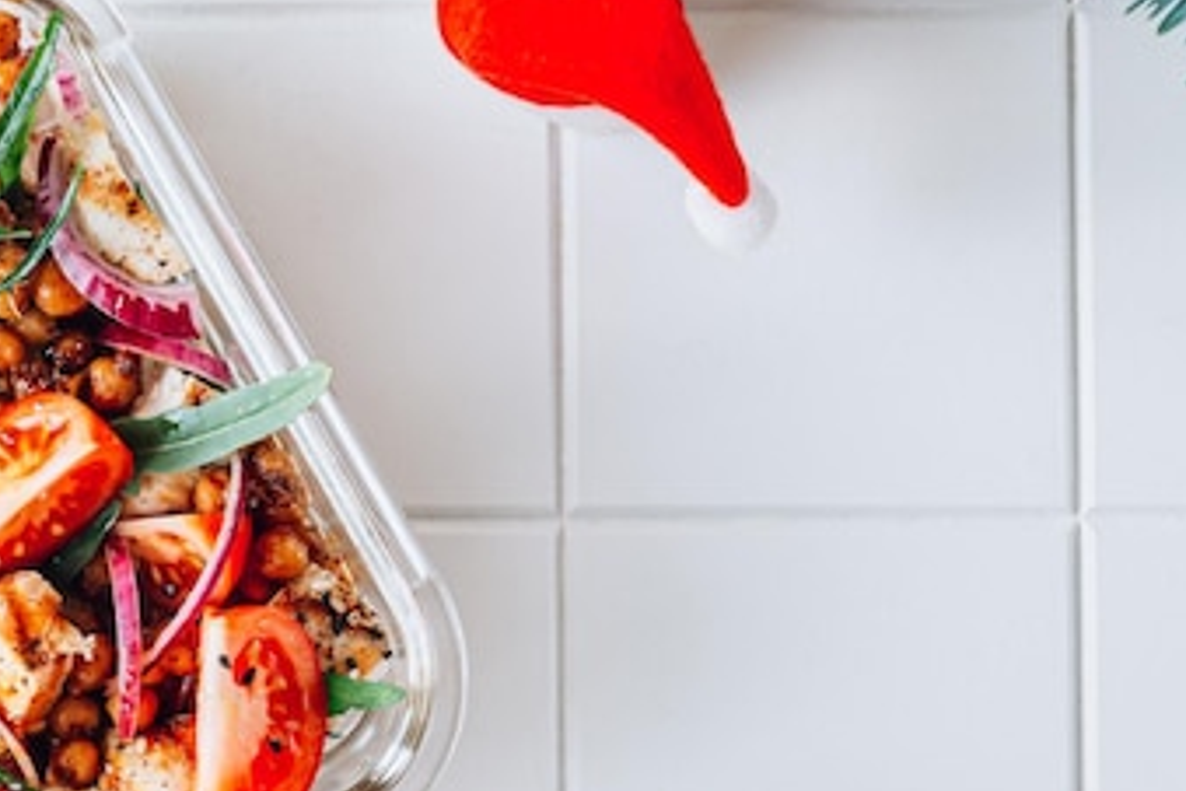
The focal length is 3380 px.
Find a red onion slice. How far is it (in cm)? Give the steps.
Location: (211, 565)
Edges: (148, 666), (243, 456)
Size in pixels = √((243 - 148)² + (666 - 456)²) = 230 px
Physical size ≈ 4.4 cm
Distance from the camera = focal length · physical size / size in pixels = 3380 · 4.4 / 230 = 64.7 cm
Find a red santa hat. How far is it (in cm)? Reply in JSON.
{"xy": [593, 26], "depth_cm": 64.2}
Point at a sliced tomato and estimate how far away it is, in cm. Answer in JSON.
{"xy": [253, 726], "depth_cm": 63.2}
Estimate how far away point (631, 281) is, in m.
0.695
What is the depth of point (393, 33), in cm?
69.3
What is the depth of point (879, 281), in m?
0.696
